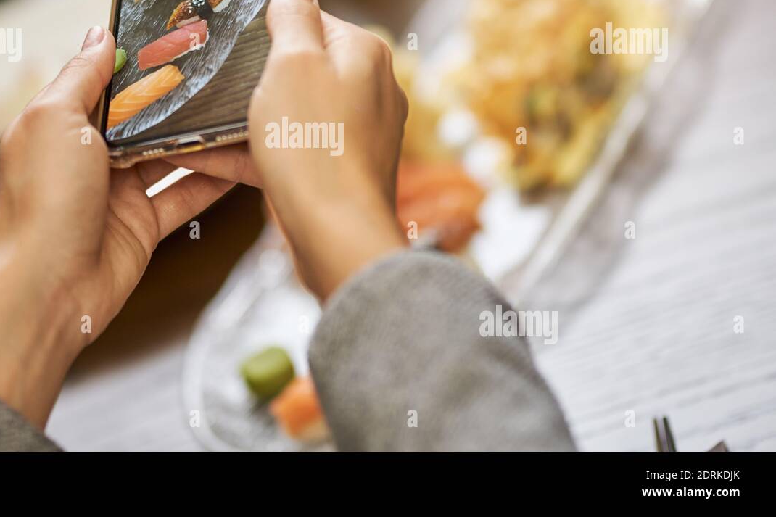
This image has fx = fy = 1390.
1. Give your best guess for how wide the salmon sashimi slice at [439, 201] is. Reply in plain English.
The salmon sashimi slice at [439, 201]: about 4.0 centimeters.
